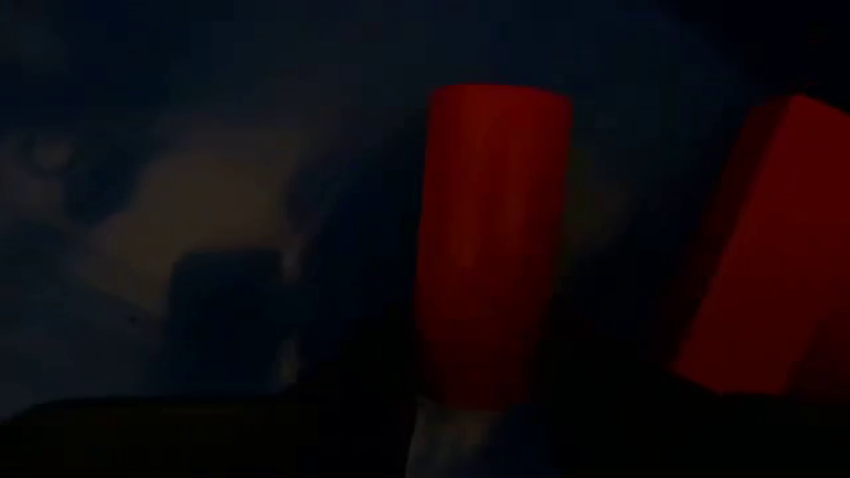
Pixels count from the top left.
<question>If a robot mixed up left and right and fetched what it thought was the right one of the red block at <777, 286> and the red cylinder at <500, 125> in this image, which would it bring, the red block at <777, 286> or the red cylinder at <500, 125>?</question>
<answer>the red cylinder</answer>
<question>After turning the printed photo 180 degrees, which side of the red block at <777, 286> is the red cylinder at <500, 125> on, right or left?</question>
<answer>right</answer>
